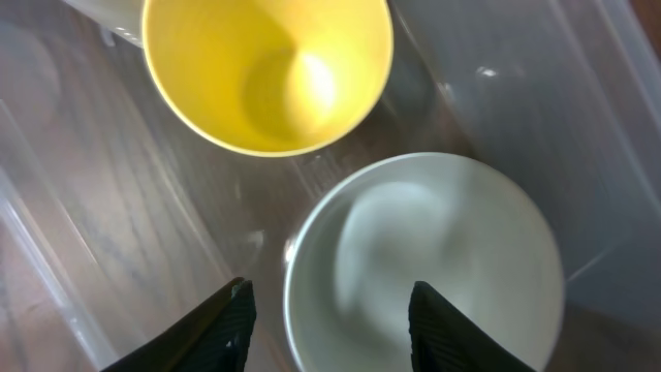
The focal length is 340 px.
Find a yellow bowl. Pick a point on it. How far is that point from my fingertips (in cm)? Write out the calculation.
Where the fingertips would meet: at (326, 307), depth ≈ 9.5 cm
Yellow bowl: at (270, 67), depth ≈ 18.4 cm
Ahead = object depth − fingertip depth = 18.4 − 9.5 = 8.9 cm
Right of the fingertips ≈ -3.1 cm
Down from the fingertips ≈ -9.9 cm
Distance = √(ahead² + right² + down²) = √(8.9² + (-3.1)² + (-9.9)²) = 13.7 cm
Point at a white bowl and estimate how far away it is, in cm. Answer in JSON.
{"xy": [428, 218], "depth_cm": 19.5}
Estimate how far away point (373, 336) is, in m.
0.193
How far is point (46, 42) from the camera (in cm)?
17.6
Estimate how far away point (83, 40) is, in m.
0.178
